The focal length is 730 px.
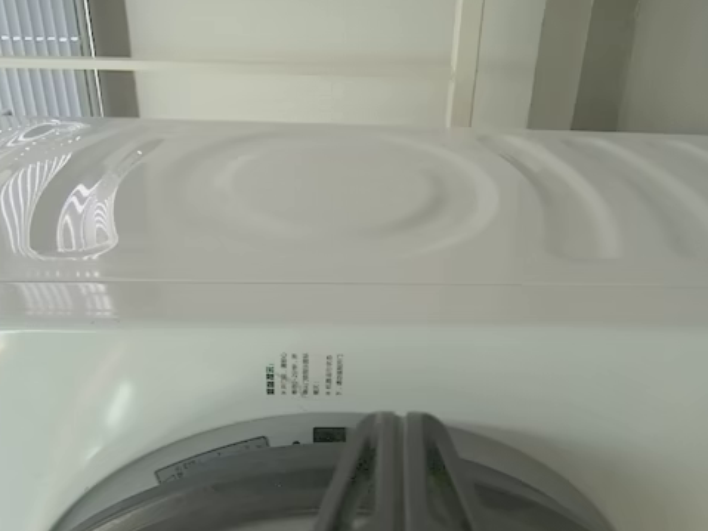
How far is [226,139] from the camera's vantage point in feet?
2.11

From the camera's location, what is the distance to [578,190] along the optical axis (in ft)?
1.90

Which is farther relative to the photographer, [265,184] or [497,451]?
[265,184]

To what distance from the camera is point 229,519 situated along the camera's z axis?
396 millimetres

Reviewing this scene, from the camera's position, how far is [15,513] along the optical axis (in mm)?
419

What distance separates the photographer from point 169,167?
581 millimetres

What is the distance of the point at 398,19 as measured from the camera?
1.12m

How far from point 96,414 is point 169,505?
67mm

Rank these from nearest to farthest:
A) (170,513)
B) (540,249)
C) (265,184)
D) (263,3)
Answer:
(170,513) → (540,249) → (265,184) → (263,3)

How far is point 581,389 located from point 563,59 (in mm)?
786

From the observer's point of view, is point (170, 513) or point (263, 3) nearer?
point (170, 513)

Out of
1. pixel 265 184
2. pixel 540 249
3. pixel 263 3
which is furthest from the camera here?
pixel 263 3

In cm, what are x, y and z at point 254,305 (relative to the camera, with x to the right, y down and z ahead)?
(-5.5, 2.3, 40.5)

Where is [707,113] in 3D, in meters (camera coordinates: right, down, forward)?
(0.404, -0.173, 0.816)

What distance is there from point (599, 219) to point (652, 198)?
7.4 cm

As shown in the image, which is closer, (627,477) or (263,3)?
(627,477)

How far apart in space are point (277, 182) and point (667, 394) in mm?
317

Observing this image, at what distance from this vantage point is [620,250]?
47.8 cm

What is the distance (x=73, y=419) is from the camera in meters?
0.40

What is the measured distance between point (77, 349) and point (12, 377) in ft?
0.12

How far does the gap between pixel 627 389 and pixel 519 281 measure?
8.9cm

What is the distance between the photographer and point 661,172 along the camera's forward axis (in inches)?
24.46

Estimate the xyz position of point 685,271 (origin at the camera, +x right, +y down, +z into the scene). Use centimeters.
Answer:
(21.2, 0.4, 45.2)
